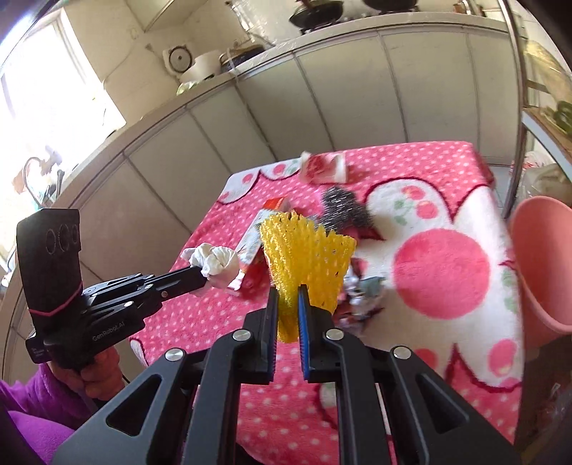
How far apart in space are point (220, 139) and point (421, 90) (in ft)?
3.131

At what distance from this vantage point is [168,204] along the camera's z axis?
73.8 cm

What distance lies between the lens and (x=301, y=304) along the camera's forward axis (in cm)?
10.0

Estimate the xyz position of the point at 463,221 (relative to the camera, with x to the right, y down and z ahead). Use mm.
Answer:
(208, -17, 198)

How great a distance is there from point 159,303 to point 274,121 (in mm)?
1173

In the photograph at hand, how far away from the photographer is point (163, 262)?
2.376 feet

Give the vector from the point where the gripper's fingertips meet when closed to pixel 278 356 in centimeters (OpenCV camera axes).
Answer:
(-0.9, 8.3, 6.8)

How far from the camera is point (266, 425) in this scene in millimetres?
140

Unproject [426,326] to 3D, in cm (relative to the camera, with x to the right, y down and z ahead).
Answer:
(12.3, 8.0, 15.5)

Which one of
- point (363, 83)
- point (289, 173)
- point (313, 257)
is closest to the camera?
point (313, 257)

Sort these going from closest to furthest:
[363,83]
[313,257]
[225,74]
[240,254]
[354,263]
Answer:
[313,257] < [354,263] < [240,254] < [363,83] < [225,74]

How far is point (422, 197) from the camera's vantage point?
0.250m

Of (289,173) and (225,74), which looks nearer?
(289,173)

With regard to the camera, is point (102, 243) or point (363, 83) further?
point (363, 83)

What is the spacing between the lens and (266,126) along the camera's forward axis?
113.9 centimetres

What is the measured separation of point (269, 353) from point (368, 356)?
3.5 centimetres

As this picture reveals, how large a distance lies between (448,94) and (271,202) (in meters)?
0.954

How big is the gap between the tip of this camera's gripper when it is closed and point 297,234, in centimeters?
3.8

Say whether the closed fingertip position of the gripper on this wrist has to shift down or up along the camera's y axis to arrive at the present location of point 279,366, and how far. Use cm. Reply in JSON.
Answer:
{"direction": "down", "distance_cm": 9.1}

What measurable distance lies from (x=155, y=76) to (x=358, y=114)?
1.347 metres

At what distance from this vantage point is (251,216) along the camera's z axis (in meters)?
0.387

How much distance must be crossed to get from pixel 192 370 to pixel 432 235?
0.252 metres

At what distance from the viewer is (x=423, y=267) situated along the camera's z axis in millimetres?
194

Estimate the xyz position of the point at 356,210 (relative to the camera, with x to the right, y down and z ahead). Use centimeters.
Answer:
(7.7, -2.8, 23.6)

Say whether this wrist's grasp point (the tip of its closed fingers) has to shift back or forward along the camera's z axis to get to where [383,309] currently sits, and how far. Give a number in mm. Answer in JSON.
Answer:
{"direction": "forward", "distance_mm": 58}

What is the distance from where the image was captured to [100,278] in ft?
1.666

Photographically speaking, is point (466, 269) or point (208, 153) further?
point (208, 153)
